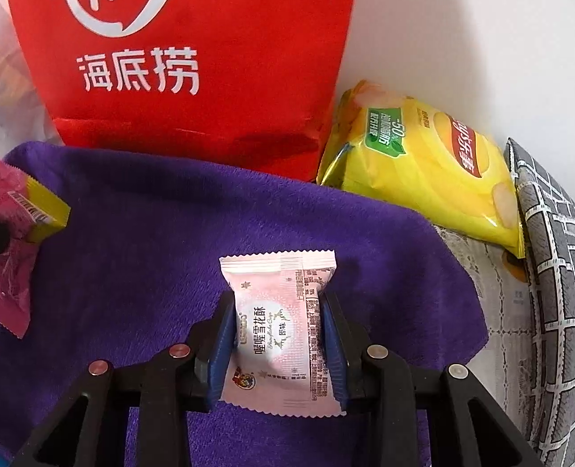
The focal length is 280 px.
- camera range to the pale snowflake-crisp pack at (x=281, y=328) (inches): 3.9
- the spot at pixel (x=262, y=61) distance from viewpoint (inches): 4.0
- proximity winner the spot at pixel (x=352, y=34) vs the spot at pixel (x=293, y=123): spot at pixel (x=293, y=123)
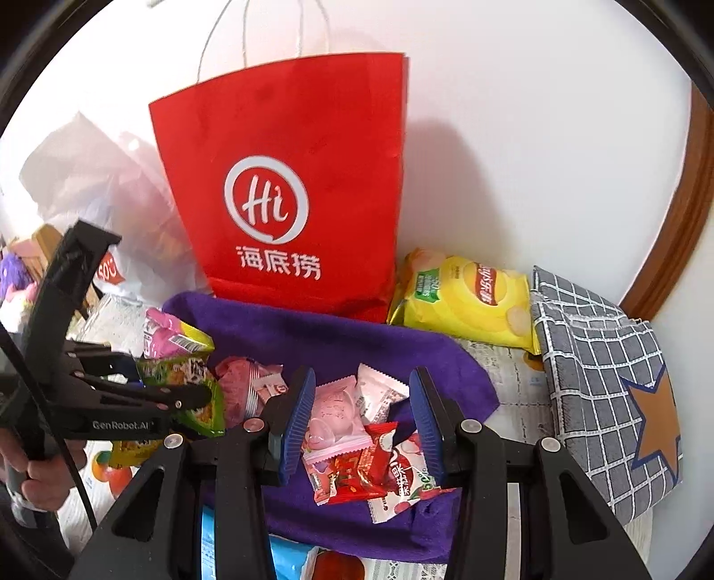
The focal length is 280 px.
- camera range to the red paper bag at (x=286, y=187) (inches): 7.7
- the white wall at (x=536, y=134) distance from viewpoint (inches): 8.9
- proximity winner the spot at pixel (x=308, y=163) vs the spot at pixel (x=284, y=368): spot at pixel (x=308, y=163)
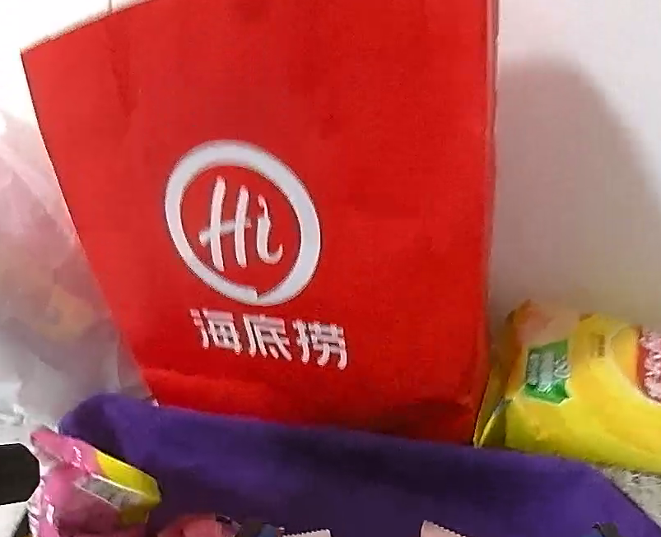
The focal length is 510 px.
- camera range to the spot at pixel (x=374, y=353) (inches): 9.6
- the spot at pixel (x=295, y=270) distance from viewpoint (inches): 9.3
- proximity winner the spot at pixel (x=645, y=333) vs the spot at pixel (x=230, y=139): spot at pixel (x=230, y=139)
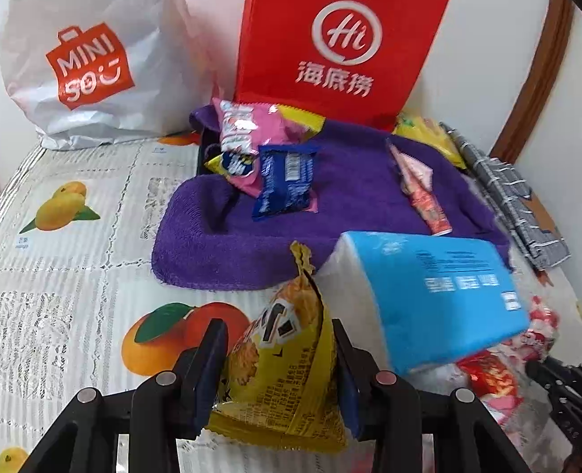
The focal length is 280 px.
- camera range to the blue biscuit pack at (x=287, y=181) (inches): 8.2
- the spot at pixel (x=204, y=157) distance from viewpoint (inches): 8.6
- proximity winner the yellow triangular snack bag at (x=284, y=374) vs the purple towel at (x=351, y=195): yellow triangular snack bag
